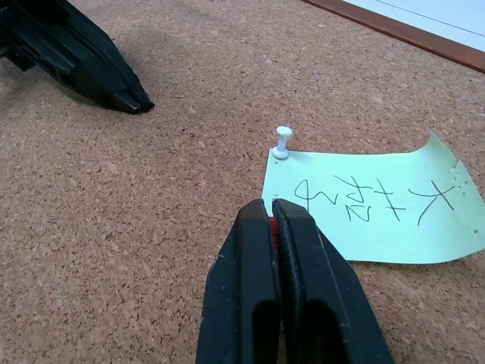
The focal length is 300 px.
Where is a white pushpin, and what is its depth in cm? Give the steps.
Pixel: (283, 142)
Endpoints: (279, 159), (285, 126)
Size in the image = √((285 - 279)² + (159 - 126)²) = 34 px
Real size ≈ 1.4 cm
Distance = focal length · real size / size in the image = 300 · 1.4 / 34 = 12.4 cm
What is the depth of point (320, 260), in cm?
6.6
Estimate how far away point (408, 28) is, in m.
0.19
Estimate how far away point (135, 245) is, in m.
0.11
